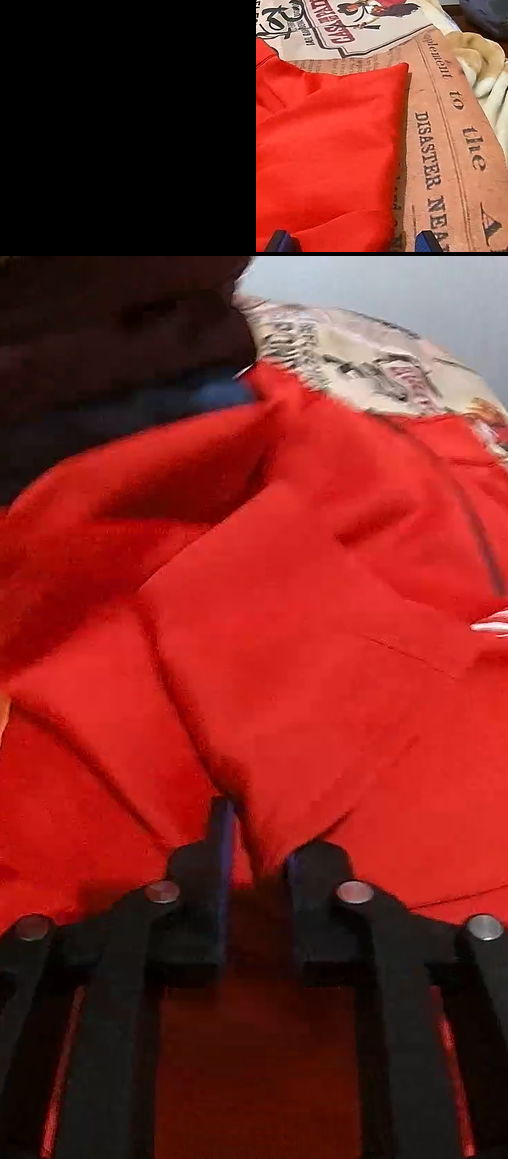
Depth reading at the newspaper-print blanket near (x=461, y=155) in m? Answer: 0.155 m
How far is the spot at (x=398, y=7) from where the picture was taken in m? Answer: 0.476 m
Which is the closer of the two, the spot at (x=285, y=159) or the spot at (x=326, y=77)? Answer: the spot at (x=285, y=159)
how far away is the spot at (x=401, y=235) from the camera in this shot
Use m. Answer: 0.120 m
